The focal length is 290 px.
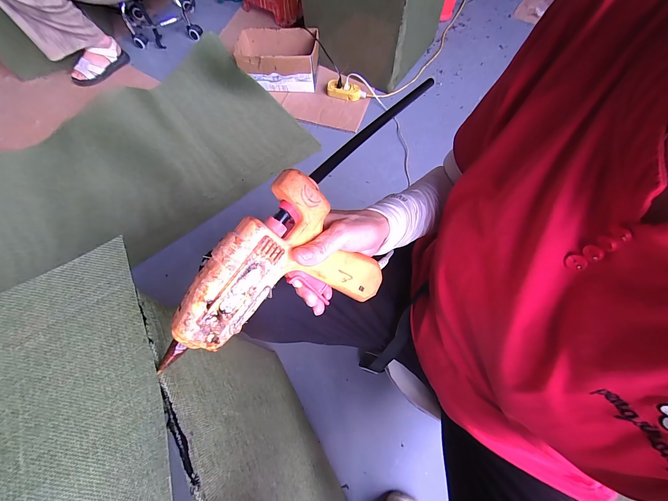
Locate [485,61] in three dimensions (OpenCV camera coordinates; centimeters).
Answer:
(61.4, -76.8, 117.7)

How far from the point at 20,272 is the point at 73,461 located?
960mm

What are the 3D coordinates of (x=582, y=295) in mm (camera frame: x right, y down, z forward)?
(178, 32, 208)

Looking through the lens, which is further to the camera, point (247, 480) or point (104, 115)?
point (104, 115)

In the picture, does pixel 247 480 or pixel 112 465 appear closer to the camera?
pixel 112 465

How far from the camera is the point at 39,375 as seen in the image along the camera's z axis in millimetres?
220

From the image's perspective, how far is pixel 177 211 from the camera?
940mm

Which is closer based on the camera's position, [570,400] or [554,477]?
[570,400]

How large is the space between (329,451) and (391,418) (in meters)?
0.16

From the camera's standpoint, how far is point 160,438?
0.635 feet

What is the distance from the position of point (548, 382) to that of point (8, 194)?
1.45 metres

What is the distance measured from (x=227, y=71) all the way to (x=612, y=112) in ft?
4.04

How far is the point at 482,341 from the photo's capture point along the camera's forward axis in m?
0.28

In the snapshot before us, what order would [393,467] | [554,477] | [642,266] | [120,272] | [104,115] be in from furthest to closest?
[104,115]
[393,467]
[554,477]
[120,272]
[642,266]

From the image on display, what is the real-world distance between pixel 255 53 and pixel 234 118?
31.3 cm

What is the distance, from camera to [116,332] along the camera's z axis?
0.23m

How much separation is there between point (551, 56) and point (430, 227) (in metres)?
0.20

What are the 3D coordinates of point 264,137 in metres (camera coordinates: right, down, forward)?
(-0.252, -0.407, 1.039)

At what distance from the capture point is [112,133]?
102.2 centimetres

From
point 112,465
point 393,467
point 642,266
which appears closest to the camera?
point 642,266

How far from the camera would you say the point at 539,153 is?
224 millimetres

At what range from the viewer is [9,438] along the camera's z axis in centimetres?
20.5

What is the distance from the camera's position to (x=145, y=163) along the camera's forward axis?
975mm
